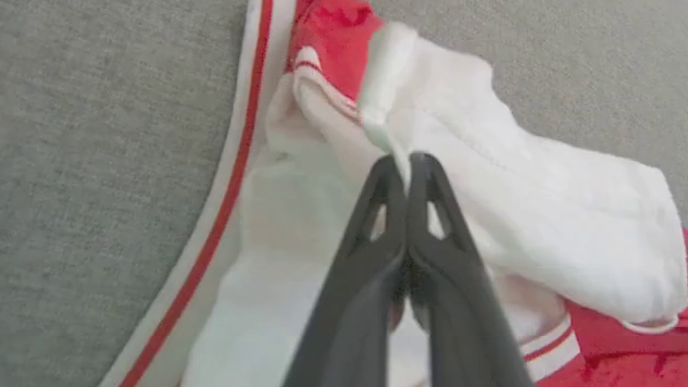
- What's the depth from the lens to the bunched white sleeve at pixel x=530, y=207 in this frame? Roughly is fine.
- 0.14 metres from the camera.
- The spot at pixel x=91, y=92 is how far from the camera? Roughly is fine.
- 0.15 metres from the camera.
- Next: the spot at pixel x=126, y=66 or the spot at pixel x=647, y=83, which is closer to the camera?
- Pretty sure it's the spot at pixel x=126, y=66.
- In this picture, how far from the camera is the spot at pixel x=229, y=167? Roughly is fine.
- About 0.17 metres.
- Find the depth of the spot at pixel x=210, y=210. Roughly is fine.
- Looks like 0.16 metres.
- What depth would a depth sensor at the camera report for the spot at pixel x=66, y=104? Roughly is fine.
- Approximately 0.15 metres.
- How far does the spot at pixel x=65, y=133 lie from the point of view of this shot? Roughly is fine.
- Its depth is about 0.15 metres.
